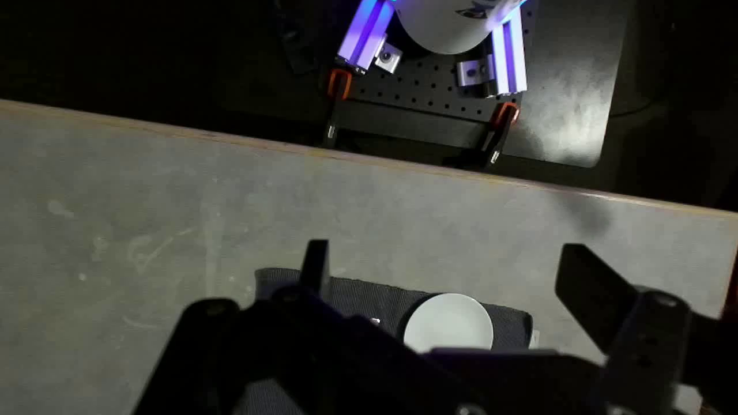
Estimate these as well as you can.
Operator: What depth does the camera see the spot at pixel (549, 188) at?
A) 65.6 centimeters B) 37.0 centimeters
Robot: A)
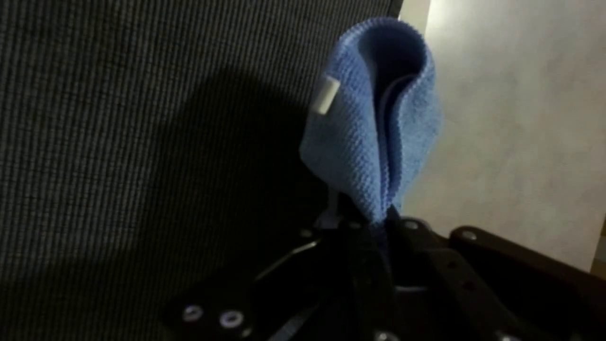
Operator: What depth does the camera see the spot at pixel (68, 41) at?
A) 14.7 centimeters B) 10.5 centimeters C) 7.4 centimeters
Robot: A)
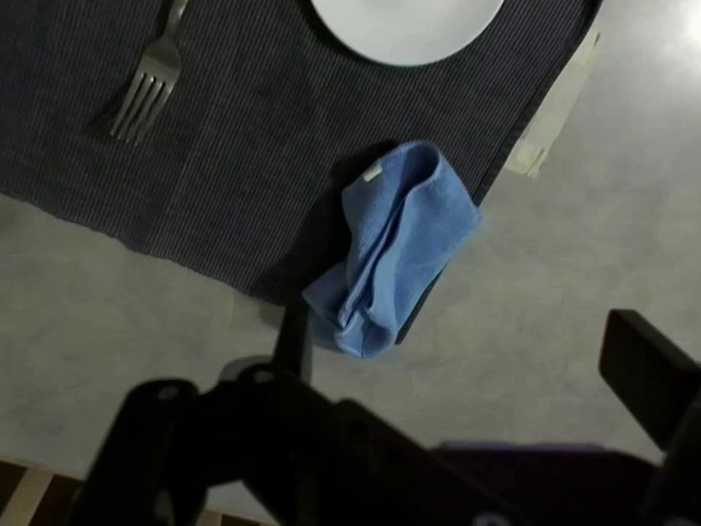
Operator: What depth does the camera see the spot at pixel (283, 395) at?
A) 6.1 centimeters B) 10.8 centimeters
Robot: B)
